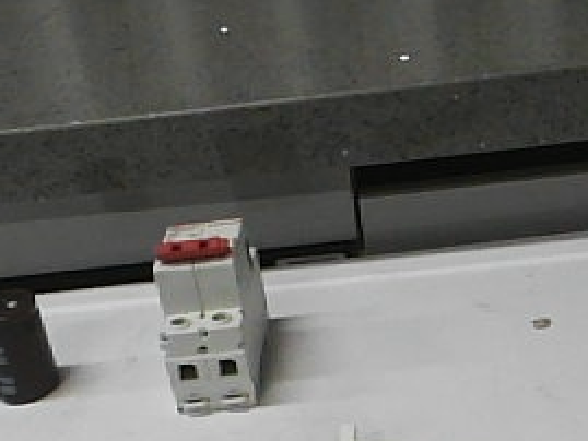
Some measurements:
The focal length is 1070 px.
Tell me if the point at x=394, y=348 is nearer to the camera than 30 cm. No.
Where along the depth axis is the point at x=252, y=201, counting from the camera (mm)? 577
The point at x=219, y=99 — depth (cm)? 55.7
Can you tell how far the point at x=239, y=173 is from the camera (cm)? 55.8
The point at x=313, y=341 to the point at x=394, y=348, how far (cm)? 4.1
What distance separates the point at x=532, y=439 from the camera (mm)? 414
